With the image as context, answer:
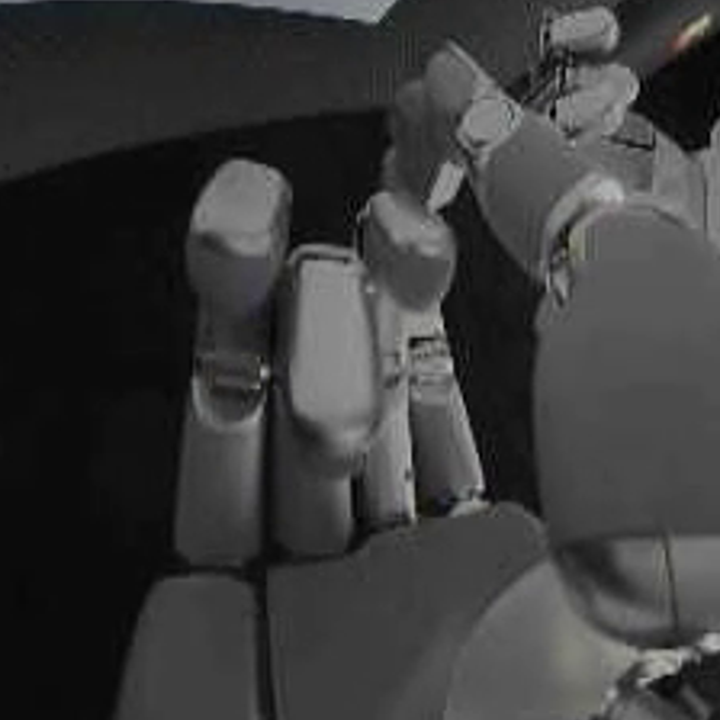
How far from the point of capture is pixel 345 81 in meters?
0.403

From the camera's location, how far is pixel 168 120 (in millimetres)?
309

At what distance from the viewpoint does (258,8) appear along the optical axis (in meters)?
0.238

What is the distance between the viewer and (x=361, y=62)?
1.241ft

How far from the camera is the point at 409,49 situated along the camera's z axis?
39.5cm

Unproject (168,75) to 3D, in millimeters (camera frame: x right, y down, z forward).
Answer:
(-137, -143, 259)

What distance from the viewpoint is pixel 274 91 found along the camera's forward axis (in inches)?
13.94

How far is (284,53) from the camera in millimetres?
304

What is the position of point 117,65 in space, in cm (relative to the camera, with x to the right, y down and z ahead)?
(-15.4, -12.9, 22.2)

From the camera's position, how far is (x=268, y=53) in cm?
29.3

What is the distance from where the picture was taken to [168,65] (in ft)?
0.817
